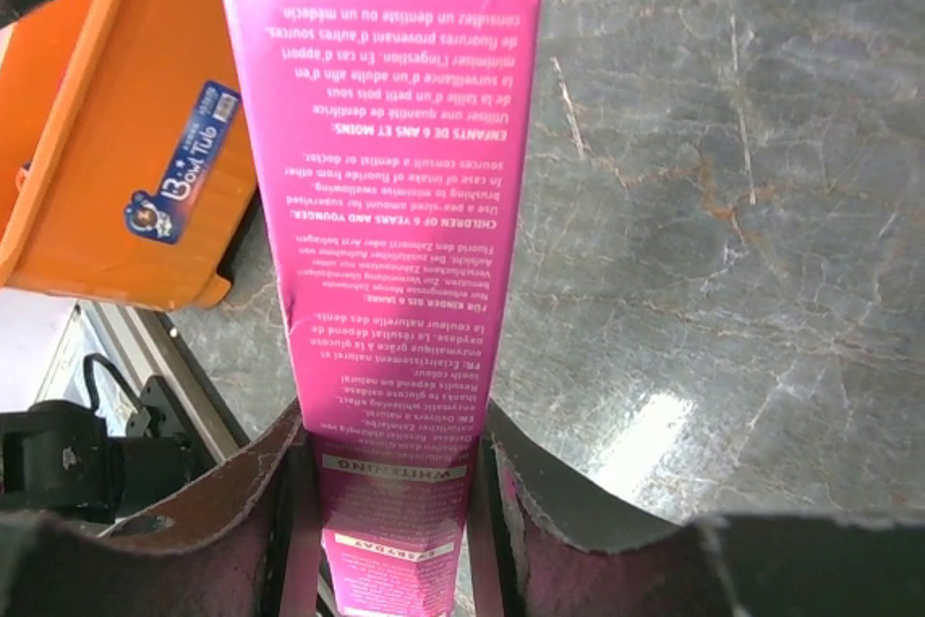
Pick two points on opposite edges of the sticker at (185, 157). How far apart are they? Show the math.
Real size ≈ 11.8 cm
Edge pixels: (146, 236), (222, 84)
Size in the image = √((222 − 146)² + (236 − 84)²) = 170 px
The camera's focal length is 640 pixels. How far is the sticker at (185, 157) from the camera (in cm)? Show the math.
Depth = focal length × real size / size in the image = 640 × 11.8 / 170 = 44.4 cm
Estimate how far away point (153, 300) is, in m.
0.490
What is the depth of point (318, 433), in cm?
11.5
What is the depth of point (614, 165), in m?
0.322
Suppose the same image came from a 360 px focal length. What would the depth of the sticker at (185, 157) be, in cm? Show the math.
Depth = focal length × real size / size in the image = 360 × 11.8 / 170 = 25.0 cm
